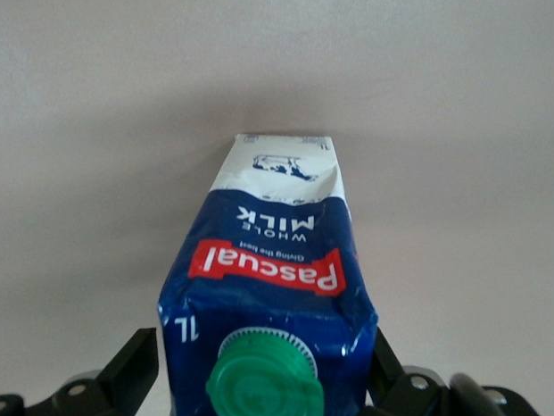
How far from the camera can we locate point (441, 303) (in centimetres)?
33.7

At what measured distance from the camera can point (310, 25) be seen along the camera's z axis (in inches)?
9.35

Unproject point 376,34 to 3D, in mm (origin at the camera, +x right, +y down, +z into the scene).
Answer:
(70, -122, 239)

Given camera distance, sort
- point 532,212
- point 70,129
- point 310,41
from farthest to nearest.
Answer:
point 532,212
point 70,129
point 310,41

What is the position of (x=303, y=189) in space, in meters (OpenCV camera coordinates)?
(0.014, -0.010, 0.186)

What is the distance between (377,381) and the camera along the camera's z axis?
0.121 meters

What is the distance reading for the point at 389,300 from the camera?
1.098ft

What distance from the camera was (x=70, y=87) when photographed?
0.839ft

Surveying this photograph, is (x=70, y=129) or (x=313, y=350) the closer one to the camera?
(x=313, y=350)

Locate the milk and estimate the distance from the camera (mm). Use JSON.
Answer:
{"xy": [271, 259], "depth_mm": 130}

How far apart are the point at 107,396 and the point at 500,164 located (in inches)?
12.06

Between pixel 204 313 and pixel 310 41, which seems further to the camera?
pixel 310 41

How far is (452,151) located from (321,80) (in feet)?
0.395

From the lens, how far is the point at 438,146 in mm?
272

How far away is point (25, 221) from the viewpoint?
30.2 cm

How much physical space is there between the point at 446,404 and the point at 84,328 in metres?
0.358

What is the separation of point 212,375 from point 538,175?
307 mm

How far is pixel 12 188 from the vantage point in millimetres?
289
